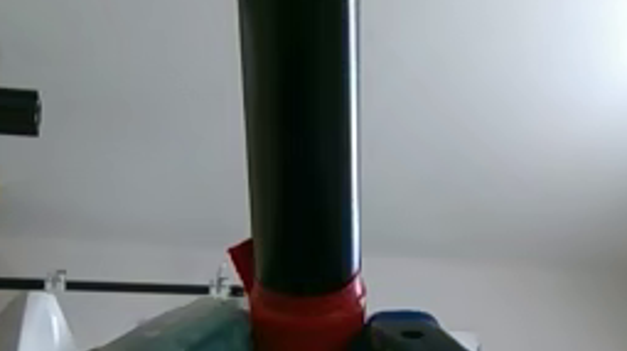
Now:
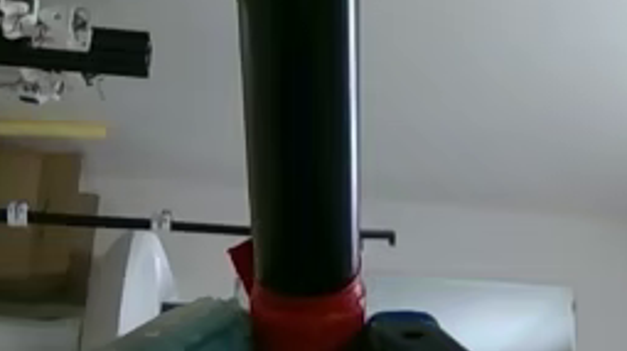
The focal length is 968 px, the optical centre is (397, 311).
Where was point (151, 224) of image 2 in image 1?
[45, 284]
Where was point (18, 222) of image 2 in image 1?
out of view
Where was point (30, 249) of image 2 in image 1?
out of view
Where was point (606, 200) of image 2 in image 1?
[504, 245]
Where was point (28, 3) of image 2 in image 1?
out of view
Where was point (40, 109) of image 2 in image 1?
out of view
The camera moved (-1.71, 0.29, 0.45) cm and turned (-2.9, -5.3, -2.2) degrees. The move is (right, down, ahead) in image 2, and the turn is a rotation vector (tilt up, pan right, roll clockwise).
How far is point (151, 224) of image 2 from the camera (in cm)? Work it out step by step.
In image 1: (45, 284)
Lens distortion: small
With the camera's turn undone = (45, 284) rotated by (2.9, 5.3, 2.2) degrees = (145, 225)
Disparity in x = 145 - 151 = -6 px, too small to triangulate
Depth ≈ 182.3 cm
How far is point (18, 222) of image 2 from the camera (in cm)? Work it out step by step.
In image 1: out of view, so can't triangulate
Depth ≈ 174.7 cm
